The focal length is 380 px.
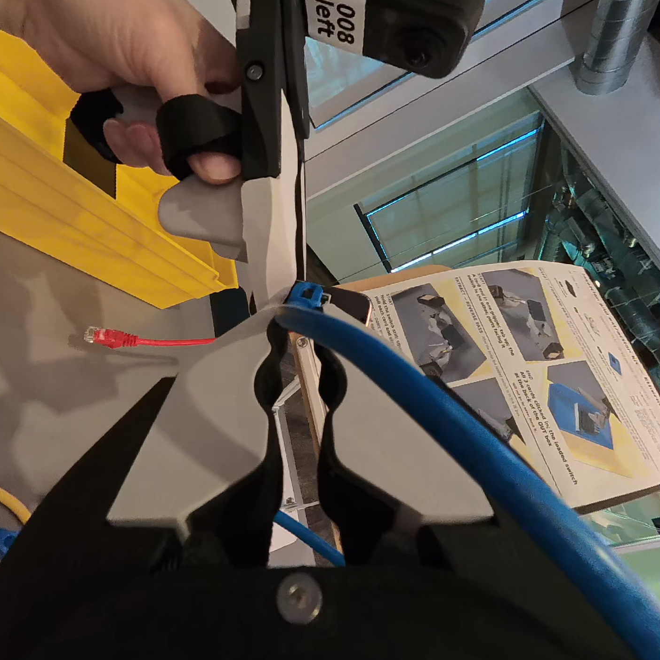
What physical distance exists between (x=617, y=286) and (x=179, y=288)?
463.1cm

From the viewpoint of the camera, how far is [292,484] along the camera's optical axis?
57.4 cm

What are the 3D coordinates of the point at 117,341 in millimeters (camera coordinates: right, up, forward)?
(-197, -10, 334)

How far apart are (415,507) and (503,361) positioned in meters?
0.42

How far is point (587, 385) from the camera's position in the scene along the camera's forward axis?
44.8 centimetres

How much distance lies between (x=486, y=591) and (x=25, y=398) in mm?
320

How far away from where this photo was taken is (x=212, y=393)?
0.09 m

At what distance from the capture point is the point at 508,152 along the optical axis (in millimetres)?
4375

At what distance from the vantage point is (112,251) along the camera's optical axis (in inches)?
12.97

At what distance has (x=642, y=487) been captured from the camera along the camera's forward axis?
15.79 inches

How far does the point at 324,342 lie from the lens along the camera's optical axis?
0.271 feet

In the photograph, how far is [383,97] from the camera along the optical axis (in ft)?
10.56

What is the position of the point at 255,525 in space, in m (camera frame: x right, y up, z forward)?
(-0.015, -0.039, 0.074)

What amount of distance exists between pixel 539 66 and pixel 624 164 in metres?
1.01

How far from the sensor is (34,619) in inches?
1.90

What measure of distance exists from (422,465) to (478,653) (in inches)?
1.20

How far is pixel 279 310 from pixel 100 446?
51 mm

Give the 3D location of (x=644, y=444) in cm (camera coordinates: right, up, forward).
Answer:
(33.3, -12.3, 43.1)
